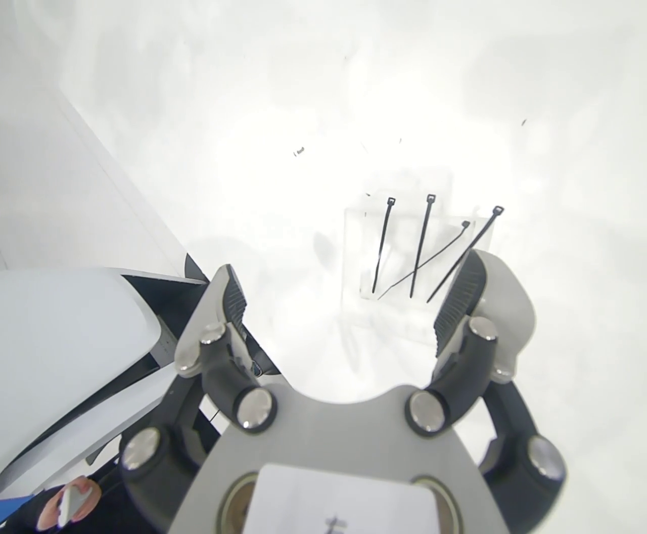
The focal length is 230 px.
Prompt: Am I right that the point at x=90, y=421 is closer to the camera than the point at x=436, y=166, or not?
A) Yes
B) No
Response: B

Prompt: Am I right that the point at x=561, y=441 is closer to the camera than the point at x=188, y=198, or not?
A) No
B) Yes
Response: B

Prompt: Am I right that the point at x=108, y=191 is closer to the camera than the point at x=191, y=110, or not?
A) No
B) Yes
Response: A

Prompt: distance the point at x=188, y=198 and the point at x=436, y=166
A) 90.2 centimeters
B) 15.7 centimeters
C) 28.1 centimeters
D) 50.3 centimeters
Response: C

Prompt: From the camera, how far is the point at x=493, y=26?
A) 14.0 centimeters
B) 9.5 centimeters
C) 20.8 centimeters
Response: A

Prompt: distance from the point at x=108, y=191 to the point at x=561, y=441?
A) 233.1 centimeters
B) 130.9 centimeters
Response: A

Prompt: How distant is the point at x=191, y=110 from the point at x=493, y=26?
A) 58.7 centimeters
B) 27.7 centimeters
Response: B

